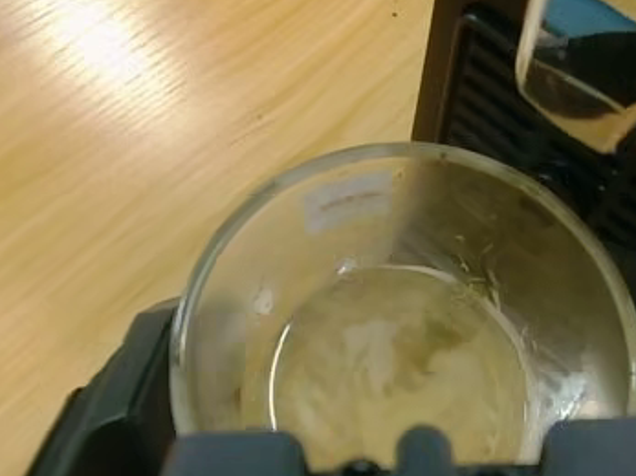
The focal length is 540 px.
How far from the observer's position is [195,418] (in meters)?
0.089

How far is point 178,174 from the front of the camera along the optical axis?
0.227m

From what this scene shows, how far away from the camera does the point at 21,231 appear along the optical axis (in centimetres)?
21.6

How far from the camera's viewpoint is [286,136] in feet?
0.773

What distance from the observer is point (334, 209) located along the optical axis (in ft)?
0.338

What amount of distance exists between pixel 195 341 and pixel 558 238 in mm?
65

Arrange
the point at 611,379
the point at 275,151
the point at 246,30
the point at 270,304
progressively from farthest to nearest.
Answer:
the point at 246,30 > the point at 275,151 > the point at 270,304 > the point at 611,379

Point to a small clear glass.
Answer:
(411, 304)

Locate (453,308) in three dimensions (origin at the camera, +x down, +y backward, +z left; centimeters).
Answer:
(1.3, -10.3, -2.6)

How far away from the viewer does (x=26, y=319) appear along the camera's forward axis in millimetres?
199

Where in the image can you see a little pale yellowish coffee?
(396, 372)

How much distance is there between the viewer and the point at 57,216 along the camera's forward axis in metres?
0.218

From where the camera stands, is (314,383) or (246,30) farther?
(246,30)

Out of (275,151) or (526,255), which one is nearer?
(526,255)

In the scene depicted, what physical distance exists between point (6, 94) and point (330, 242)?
0.643 ft

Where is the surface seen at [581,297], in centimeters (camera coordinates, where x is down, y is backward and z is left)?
(1.0, -9.0, -4.6)

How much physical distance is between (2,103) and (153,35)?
66 mm

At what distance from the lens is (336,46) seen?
25.9 cm

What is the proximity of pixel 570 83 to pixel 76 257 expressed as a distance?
6.99 inches
